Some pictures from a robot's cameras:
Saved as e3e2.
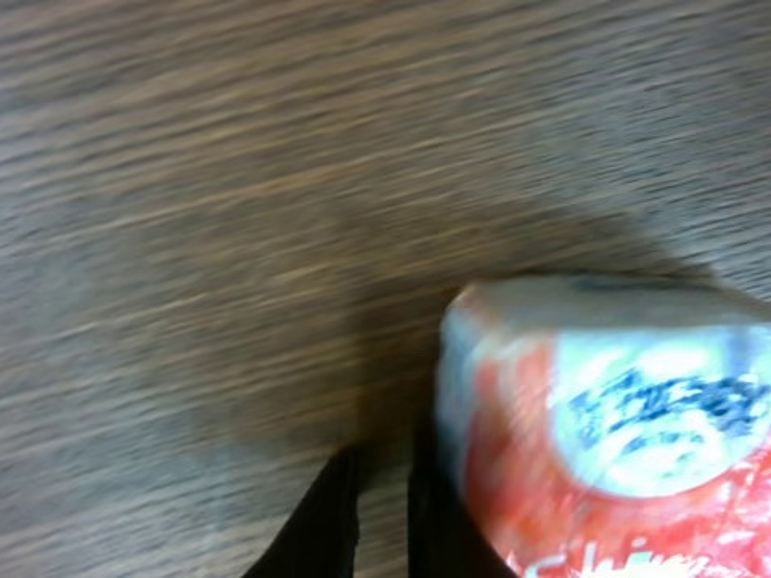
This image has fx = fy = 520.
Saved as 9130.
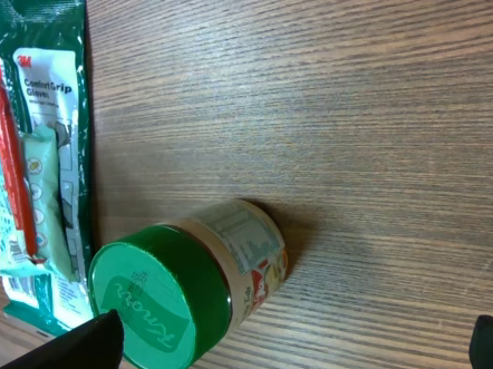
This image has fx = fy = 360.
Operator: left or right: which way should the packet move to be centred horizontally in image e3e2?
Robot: left
